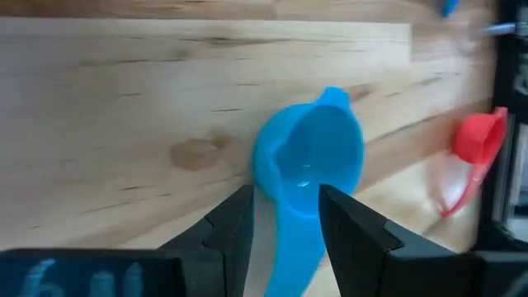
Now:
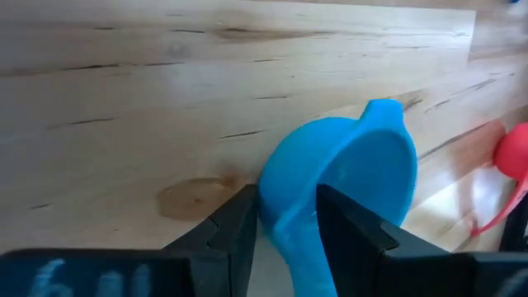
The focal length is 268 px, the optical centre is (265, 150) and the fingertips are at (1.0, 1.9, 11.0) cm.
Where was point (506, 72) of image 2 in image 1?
[451, 72]
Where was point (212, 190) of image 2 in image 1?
[208, 149]
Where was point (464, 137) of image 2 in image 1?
[418, 125]
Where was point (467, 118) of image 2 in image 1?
[418, 109]
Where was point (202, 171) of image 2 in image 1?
[199, 134]
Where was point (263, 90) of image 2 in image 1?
[242, 79]
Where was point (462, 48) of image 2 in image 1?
[401, 52]
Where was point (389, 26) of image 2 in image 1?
[336, 36]
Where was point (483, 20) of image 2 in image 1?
[419, 30]
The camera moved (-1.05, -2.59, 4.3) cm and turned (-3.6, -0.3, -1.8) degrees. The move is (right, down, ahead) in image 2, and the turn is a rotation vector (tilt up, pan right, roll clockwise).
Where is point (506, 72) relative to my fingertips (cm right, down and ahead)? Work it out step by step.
Match in image 1: (451, 72)
Lens distortion: small
With the camera's turn undone = (451, 72) rotated by (3.6, 0.3, 1.8) degrees = (460, 59)
Shift in x = 460 - 506 = -46 px
Pixels from centre = 460 - 265 = 195 px
Depth = (focal length * move right - pixels from centre * move ahead) / shift = (268 * (-1.05) - 195 * 4.3) / (-46) = (-281.4 - 838.5) / (-46) = -1119.9 / (-46) = 24.3 cm
Right of the camera ≈ 22.2 cm
Down from the camera ≈ -7.2 cm
Offset = (right, down, depth) - fingertips = (22.2, -7.2, 24.3) - (1.0, 1.9, 11.0) = (21.2, -9.1, 13.3) cm
If I closed now, would that point be between the fingertips? no
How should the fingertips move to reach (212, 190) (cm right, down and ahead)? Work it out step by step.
Match in image 1: (208, 149)
Lens distortion: small
With the camera's turn undone = (208, 149) rotated by (3.6, 0.3, 1.8) degrees = (210, 130)
Shift in y = 130 - 190 = -60 px
Pixels from centre = 130 - 150 = -20 px
Depth = (focal length * move down - pixels from centre * move ahead) / shift = (268 * (-2.59) - (-20) * 4.3) / (-60) = (-694.12 - (-86)) / (-60) = -608.12 / (-60) = 10.1 cm
Right of the camera = (x - centre x) * depth / focal length = (212 - 265) * 10.1 / 268 = -2.0 cm
Down from the camera = (y - centre y) * depth / focal length = (190 - 150) * 10.1 / 268 = 1.5 cm
Offset = (right, down, depth) - fingertips = (-2.0, 1.5, 10.1) - (1.0, 1.9, 11.0) = (-3.0, -0.4, -0.9) cm
If I closed now, would that point be between the fingertips? maybe
